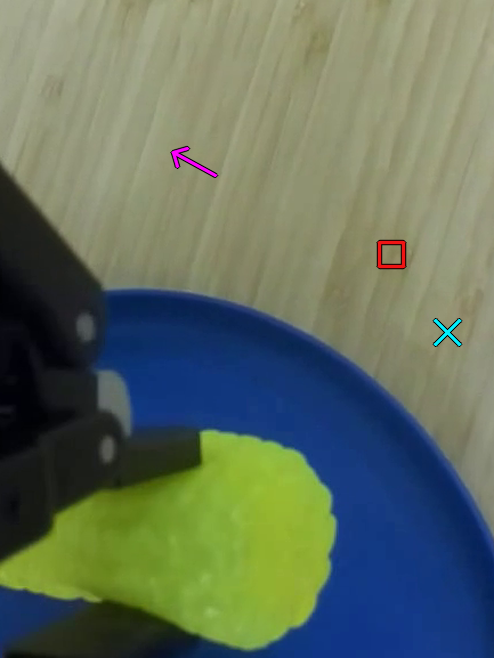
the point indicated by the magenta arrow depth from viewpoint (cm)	29.5
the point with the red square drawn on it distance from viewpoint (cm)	26.2
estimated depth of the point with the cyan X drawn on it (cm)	25.1
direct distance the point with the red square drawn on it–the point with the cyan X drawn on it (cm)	3.0
